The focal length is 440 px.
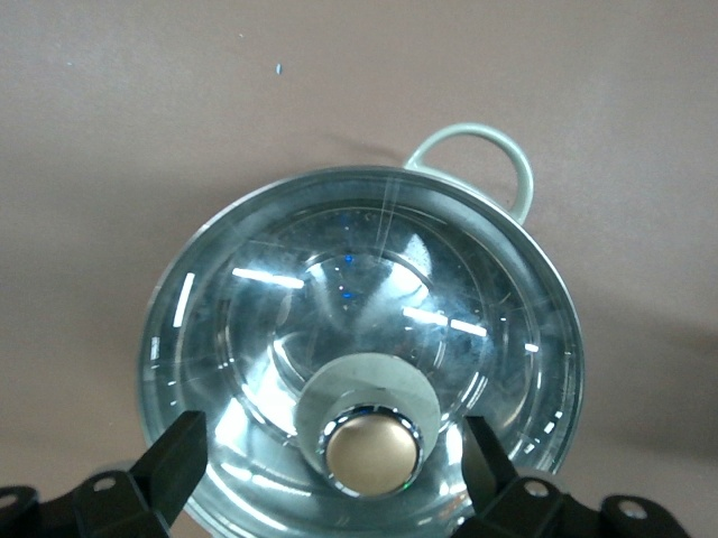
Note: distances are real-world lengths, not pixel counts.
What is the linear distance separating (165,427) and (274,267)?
12.4 centimetres

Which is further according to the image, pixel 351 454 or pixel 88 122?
pixel 88 122

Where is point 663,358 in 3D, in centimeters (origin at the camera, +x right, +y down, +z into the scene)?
(27.0, 7.6, 38.7)

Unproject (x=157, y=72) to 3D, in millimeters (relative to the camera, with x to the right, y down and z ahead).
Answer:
(-155, -153, 326)

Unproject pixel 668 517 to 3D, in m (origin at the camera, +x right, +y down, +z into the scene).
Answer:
(0.067, 0.053, 0.094)

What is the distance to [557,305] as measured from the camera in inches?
9.24

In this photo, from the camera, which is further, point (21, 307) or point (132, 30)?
point (21, 307)

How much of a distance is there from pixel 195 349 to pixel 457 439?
163 millimetres

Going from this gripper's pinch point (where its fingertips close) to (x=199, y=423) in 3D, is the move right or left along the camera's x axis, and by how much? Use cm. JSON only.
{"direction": "left", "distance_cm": 4.4}

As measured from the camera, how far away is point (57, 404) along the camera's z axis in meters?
0.368

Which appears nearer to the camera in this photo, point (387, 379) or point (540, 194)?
point (387, 379)

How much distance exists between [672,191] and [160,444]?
16.27 inches

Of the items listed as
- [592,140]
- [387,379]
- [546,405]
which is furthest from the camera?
[592,140]

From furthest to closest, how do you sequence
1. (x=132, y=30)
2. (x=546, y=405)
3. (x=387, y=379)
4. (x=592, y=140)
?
1. (x=592, y=140)
2. (x=132, y=30)
3. (x=546, y=405)
4. (x=387, y=379)

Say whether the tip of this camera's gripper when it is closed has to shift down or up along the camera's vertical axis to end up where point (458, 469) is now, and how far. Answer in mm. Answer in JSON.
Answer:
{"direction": "down", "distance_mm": 46}

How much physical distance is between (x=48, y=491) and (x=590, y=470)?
1.604ft

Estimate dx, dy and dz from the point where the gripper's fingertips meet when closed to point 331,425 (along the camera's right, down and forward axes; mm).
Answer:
(-3, 1, 18)

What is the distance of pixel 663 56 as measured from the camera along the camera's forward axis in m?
0.341

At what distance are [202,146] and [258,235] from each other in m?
0.140

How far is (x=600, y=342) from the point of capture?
0.381 metres

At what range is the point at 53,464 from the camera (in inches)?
14.85

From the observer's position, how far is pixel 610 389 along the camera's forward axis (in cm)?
38.9

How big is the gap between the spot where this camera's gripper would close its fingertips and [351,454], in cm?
2.2

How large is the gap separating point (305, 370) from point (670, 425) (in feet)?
1.121

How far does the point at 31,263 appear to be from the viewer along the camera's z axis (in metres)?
0.347

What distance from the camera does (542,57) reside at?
0.337 meters

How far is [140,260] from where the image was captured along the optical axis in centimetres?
35.0
